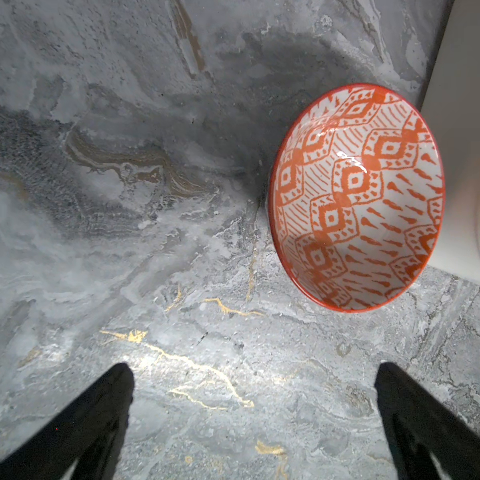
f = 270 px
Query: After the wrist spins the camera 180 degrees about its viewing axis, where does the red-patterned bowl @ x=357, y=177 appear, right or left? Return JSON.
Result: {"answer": "left"}
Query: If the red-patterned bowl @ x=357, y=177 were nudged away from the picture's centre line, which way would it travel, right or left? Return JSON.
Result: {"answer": "right"}
